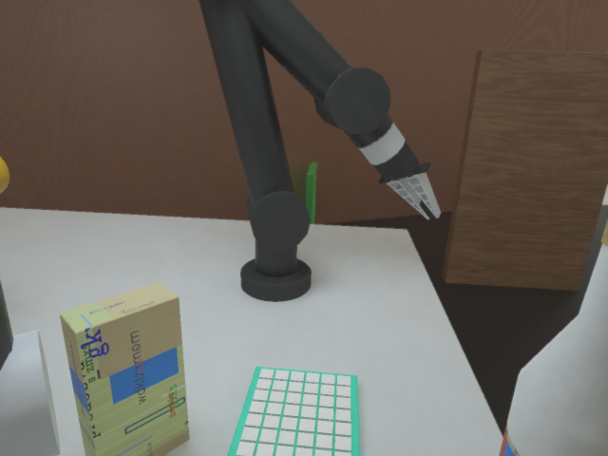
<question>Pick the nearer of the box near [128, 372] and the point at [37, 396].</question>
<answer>The point at [37, 396].</answer>
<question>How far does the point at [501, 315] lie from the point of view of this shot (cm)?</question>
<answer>About 235.6 cm.</answer>
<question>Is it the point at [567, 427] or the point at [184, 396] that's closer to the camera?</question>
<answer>The point at [567, 427].</answer>
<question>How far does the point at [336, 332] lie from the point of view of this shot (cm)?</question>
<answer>About 64.4 cm.</answer>
